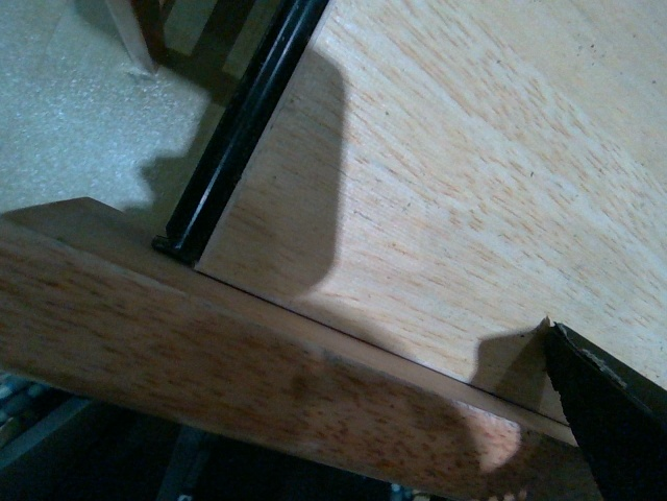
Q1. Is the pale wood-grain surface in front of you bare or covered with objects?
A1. Mostly bare

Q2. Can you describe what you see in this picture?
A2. A close, tilted view of a pale wood-grain panel with a black strip along one edge, set against a thicker wooden edge piece, with shadows on the panel, a light floor at the upper left, and a dark gripper part at the lower right.

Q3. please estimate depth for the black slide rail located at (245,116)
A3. 72 millimeters.

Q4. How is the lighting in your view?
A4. Dim and uneven, with strong shadows

